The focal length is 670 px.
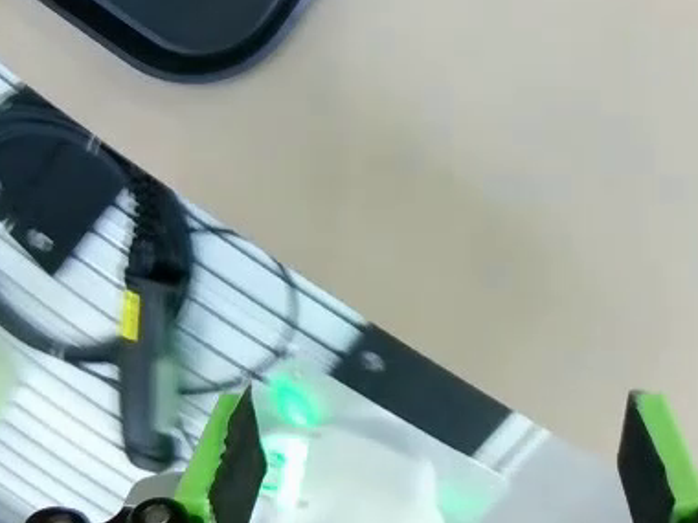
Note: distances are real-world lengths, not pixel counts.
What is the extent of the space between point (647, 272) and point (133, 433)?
42.2 centimetres

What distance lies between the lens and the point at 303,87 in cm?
33.4

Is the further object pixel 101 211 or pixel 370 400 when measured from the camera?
pixel 370 400

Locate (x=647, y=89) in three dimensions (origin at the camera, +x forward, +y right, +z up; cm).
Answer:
(33.0, 16.2, 9.4)

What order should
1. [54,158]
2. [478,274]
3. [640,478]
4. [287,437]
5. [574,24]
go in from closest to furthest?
[640,478] → [574,24] → [478,274] → [54,158] → [287,437]

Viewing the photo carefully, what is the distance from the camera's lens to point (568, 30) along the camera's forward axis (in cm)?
32.0

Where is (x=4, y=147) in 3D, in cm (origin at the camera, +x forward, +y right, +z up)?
(48.2, -27.8, 8.6)

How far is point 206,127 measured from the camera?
34.2cm

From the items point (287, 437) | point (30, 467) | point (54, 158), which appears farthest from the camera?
point (30, 467)

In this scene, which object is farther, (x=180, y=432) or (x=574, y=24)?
(x=180, y=432)

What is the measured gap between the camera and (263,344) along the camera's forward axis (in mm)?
559

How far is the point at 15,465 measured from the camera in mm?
610

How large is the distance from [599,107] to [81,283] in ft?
1.407

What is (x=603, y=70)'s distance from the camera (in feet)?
1.074

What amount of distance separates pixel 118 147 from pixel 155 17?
0.240ft

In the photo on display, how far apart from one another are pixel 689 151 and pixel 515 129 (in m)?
0.106

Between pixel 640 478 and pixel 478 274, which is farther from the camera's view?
pixel 478 274

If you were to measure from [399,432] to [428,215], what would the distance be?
0.279 meters

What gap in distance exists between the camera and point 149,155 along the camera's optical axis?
348mm

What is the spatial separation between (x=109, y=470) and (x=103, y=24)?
45.5cm

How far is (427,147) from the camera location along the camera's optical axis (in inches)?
13.60

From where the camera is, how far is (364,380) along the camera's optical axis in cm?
56.6

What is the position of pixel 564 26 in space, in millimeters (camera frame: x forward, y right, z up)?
(320, 111, 123)
